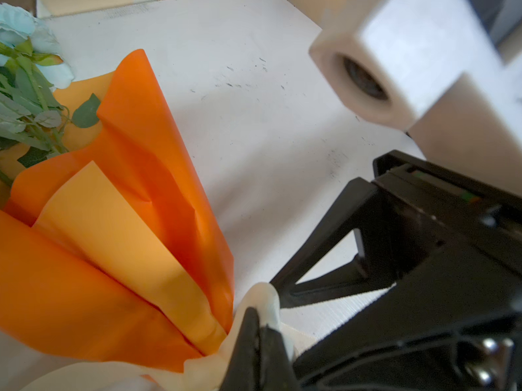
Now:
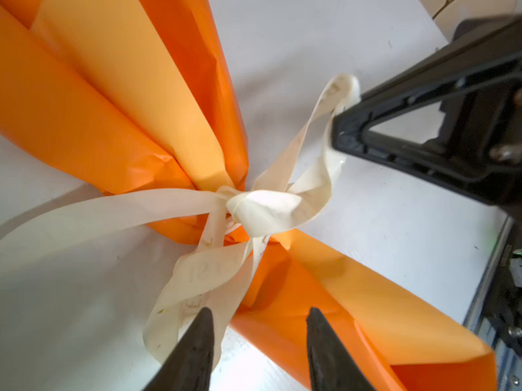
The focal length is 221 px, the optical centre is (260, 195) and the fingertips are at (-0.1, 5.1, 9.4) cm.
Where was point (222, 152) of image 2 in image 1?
[207, 300]
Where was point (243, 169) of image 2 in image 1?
[229, 307]
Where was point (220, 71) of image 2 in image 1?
[199, 217]
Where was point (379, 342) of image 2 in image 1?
out of view
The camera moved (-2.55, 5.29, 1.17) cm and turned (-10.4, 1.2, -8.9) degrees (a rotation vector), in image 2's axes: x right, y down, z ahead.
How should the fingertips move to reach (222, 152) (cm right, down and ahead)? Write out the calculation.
Match in image 1: (207, 300)
Lens distortion: small, but non-square pixels can throw off triangulation
Depth by eye: about 15.3 cm
Right of the camera: about -2.7 cm
Down from the camera: about -2.8 cm
From the fingertips = (right, down, depth) - fingertips = (-2.7, -2.8, 15.3) - (-0.1, 5.1, 9.4) = (-2.6, -7.9, 5.9) cm
If I closed now, would that point be between the fingertips? no
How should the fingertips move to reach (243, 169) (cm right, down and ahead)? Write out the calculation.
Match in image 1: (229, 307)
Lens distortion: small, but non-square pixels can throw off triangulation
Depth by eye: about 17.3 cm
Right of the camera: about -1.4 cm
Down from the camera: about -1.9 cm
From the fingertips = (right, down, depth) - fingertips = (-1.4, -1.9, 17.3) - (-0.1, 5.1, 9.4) = (-1.3, -7.0, 7.9) cm
If I closed now, would that point be between the fingertips? no
